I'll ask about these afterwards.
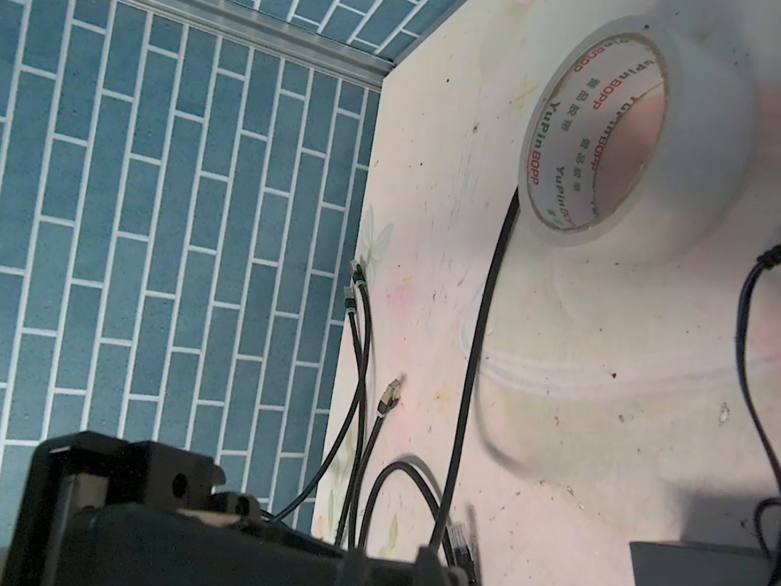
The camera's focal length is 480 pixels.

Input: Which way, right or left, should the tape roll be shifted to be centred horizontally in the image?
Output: left
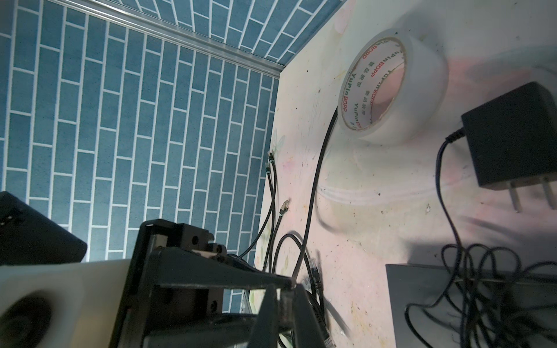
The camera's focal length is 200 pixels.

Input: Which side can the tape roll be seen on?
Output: right
